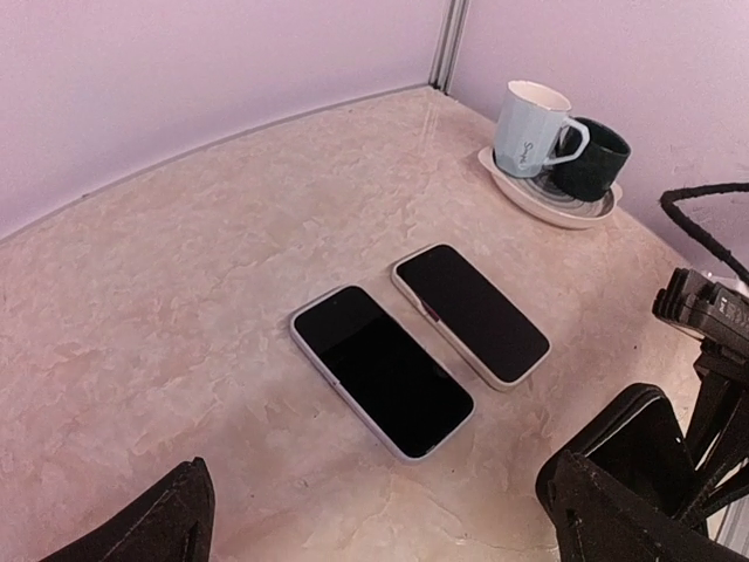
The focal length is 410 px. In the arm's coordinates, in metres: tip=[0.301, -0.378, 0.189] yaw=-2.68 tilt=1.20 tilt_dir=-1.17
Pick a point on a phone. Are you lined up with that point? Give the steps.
Phone: at (402, 392)
Going straight down, the gripper lands at: (341, 550)
Gap right in the picture ≈ 0.041 m
Gap up in the picture ≈ 0.112 m
Picture right, in the arm's axes = (cos(yaw), sin(yaw)) = (cos(-2.68), sin(-2.68)) = (-0.895, -0.445)
Picture up, in the arm's axes = (-sin(yaw), cos(yaw)) = (0.445, -0.895)
Move = gap right · picture right + gap up · picture up = 0.041 · (-0.895, -0.445) + 0.112 · (0.445, -0.895) = (0.013, -0.118) m
Goal = tip + move = (0.301, -0.378) + (0.013, -0.118) = (0.314, -0.496) m
Length of the move = √(0.013² + (-0.118)²) = 0.119 m
Lined up (within 0.02 m)? 0.119 ≥ 0.02, so no
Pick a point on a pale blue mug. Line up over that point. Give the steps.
Pale blue mug: at (534, 116)
Going straight down, the gripper lands at: (341, 550)
Gap right in the picture ≈ 0.196 m
Gap up in the picture ≈ 0.397 m
Picture right, in the arm's axes = (cos(yaw), sin(yaw)) = (cos(-2.68), sin(-2.68)) = (-0.895, -0.445)
Picture up, in the arm's axes = (-sin(yaw), cos(yaw)) = (0.445, -0.895)
Move = gap right · picture right + gap up · picture up = 0.196 · (-0.895, -0.445) + 0.397 · (0.445, -0.895) = (0.001, -0.443) m
Goal = tip + move = (0.301, -0.378) + (0.001, -0.443) = (0.302, -0.821) m
Length of the move = √(0.001² + (-0.443)²) = 0.443 m
Lined up before moving (within 0.02 m)? 0.443 ≥ 0.02, so no
